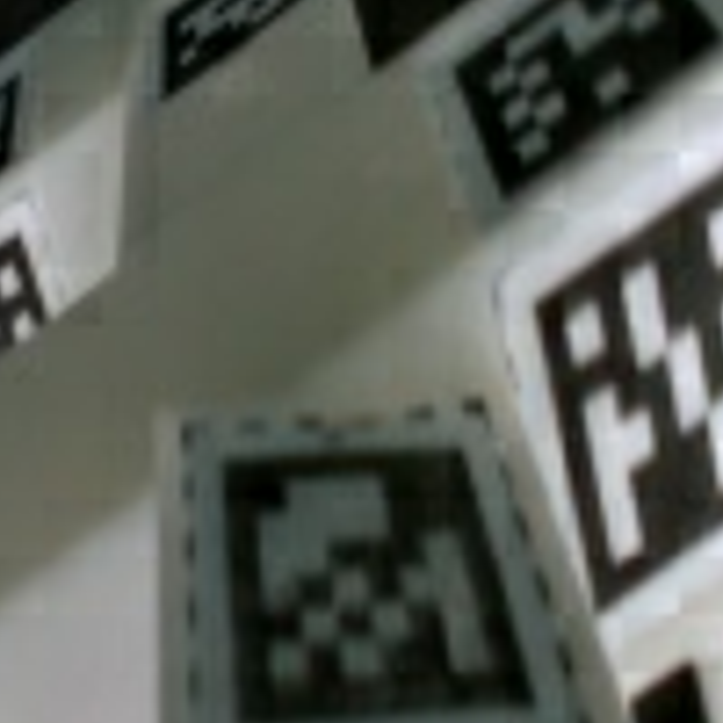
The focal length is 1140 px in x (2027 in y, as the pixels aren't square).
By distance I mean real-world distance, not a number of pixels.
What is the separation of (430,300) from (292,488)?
17mm

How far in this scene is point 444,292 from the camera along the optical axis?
0.324 ft

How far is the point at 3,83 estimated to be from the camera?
18.1 cm

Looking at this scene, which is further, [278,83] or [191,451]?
[278,83]

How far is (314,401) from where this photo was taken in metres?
0.100

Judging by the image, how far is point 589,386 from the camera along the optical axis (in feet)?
0.337

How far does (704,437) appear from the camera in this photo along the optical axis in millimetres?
106

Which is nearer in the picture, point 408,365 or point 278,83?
point 408,365

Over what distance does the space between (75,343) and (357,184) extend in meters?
0.031

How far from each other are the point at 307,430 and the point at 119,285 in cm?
3.4

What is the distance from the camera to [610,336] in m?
0.102

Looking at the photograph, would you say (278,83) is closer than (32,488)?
No

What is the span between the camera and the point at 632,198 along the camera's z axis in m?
0.099

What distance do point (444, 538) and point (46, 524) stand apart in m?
0.038

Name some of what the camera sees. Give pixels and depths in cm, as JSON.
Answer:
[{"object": "wide tagged panel", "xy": [661, 328], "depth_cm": 10.3}]

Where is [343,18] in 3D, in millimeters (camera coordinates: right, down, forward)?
(-2, -24, 140)

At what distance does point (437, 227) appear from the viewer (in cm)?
10.3

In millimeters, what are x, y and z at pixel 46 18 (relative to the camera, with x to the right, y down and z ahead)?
(-53, -32, 188)
